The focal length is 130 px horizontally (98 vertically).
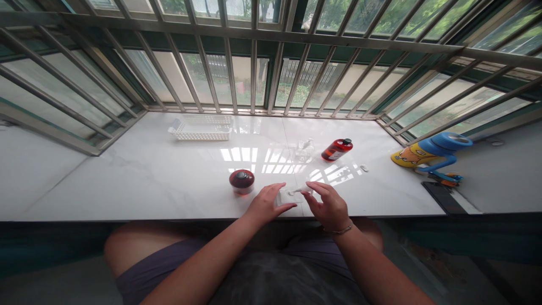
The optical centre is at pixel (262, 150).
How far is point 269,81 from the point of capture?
656 mm

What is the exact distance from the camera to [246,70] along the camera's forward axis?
20.668 ft

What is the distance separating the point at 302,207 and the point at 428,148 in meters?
0.55

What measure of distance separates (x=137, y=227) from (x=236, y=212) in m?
0.35

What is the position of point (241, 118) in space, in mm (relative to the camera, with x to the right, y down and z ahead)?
(-128, -257, 799)

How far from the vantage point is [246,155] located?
4.226 feet

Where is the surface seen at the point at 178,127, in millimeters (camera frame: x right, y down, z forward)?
(-392, -141, 608)

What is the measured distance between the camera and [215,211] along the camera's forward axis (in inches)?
16.15

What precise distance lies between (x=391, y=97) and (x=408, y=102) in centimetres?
11.3

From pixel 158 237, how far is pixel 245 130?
0.78 metres

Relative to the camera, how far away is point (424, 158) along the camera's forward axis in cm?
51.4

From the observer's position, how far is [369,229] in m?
0.53

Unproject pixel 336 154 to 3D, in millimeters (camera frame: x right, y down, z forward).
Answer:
(295, 22, 523)

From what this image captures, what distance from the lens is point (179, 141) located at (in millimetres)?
616

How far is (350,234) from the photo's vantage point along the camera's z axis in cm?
29.1

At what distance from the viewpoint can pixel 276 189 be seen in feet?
1.26

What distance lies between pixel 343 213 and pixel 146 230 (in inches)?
24.04
